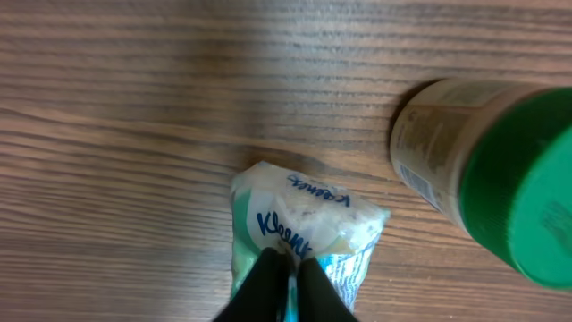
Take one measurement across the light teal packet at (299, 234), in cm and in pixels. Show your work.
Actual size ≈ 4.9 cm
Opposite edges: (233, 227), (375, 244)
Size in the image = √((375 − 233)² + (244 − 227)²) = 143 px
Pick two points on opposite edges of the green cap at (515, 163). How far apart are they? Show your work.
Actual size ≈ 5.4 cm
Opposite edges: (515, 105), (515, 268)
Size in the image = 268 − 105 = 163 px
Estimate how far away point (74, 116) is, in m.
0.141
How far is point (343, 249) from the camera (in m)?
0.093
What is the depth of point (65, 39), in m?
0.130
